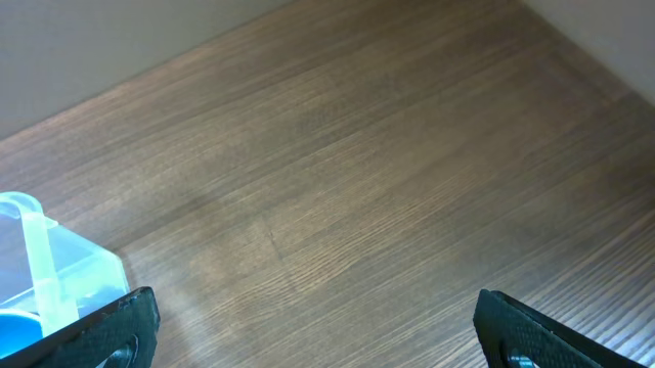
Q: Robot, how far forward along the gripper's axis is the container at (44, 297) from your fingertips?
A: 9.8 centimeters
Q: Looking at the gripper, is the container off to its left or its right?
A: left
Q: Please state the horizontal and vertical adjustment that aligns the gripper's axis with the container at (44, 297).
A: 19.1 centimeters left and 9.3 centimeters down
